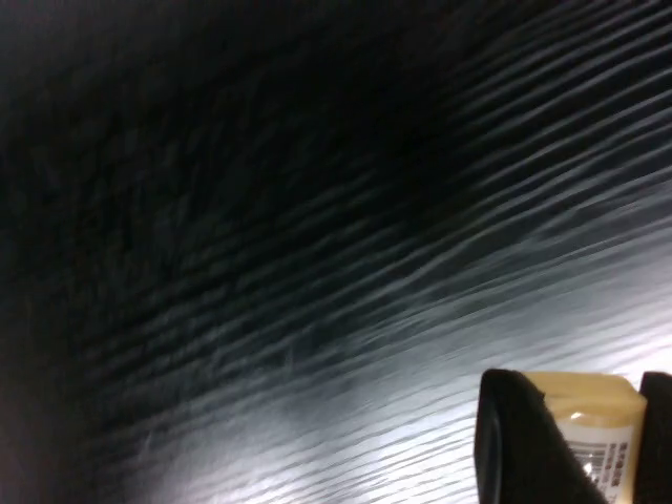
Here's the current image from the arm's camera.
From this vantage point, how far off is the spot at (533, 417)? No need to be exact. ~9 centimeters
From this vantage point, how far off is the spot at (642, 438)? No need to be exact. ~11 centimeters
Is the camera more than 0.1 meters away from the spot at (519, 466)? no
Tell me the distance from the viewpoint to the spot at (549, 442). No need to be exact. ~9 centimeters
